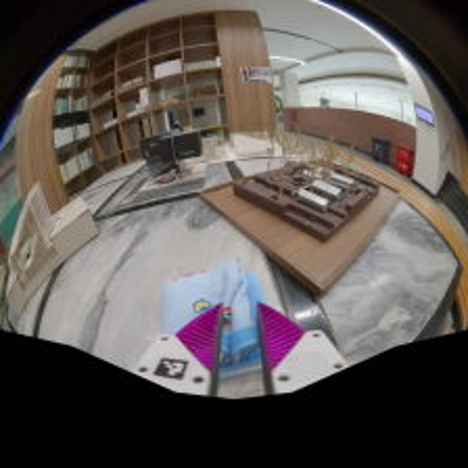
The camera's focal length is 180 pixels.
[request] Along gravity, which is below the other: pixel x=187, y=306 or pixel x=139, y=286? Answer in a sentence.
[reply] Pixel x=139, y=286 is lower.
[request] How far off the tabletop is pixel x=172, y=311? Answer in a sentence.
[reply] Its height is 2.8 centimeters.
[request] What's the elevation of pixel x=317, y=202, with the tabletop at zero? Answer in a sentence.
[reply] It's 4.1 centimeters up.
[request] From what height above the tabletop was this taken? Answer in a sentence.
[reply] It's 21.9 centimeters up.
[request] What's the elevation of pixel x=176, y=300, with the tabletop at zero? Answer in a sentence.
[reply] It's 2.9 centimeters up.
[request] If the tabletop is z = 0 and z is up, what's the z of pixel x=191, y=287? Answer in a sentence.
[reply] It's 3.0 centimeters up.
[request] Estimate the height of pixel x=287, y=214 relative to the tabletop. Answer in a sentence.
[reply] It's 2.1 centimeters up.
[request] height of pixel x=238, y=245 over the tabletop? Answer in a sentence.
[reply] Its height is 0.0 centimeters.
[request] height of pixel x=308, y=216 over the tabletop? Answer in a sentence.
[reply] Its height is 2.4 centimeters.
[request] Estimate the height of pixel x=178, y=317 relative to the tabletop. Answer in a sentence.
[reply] Its height is 2.9 centimeters.
